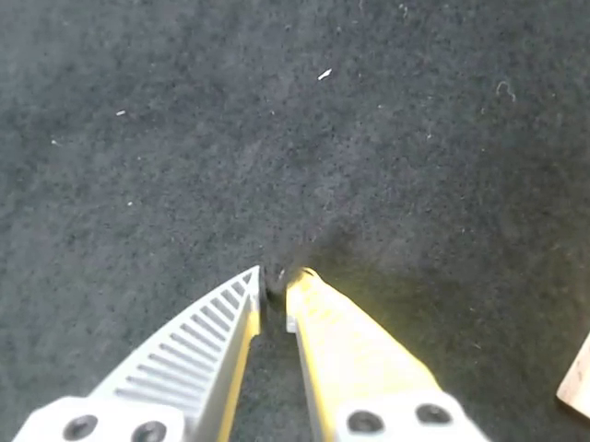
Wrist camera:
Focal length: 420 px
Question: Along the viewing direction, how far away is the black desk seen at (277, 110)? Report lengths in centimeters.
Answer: 14 centimeters

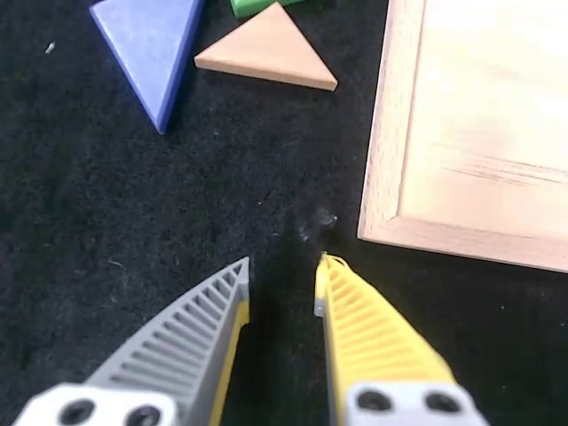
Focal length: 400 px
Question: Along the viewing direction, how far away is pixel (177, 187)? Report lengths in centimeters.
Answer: 13 centimeters

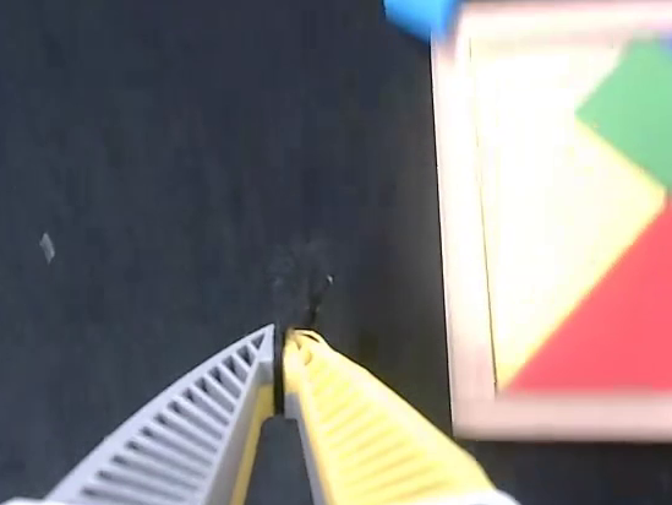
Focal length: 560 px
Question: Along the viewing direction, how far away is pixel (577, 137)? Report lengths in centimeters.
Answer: 17 centimeters

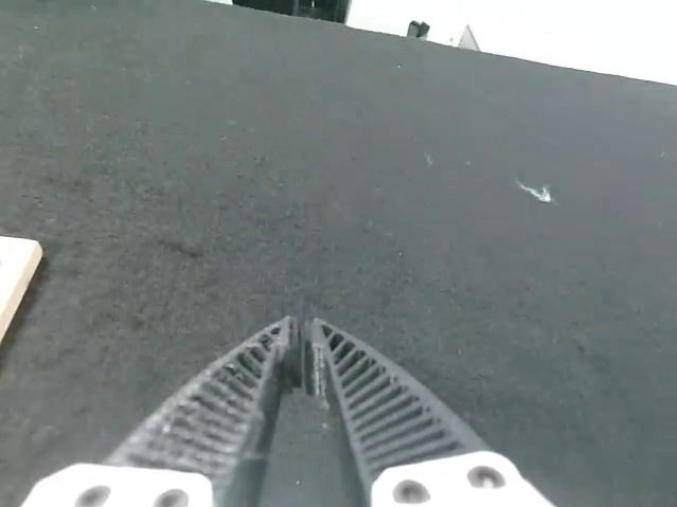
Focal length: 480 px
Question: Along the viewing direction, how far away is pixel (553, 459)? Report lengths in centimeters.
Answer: 20 centimeters

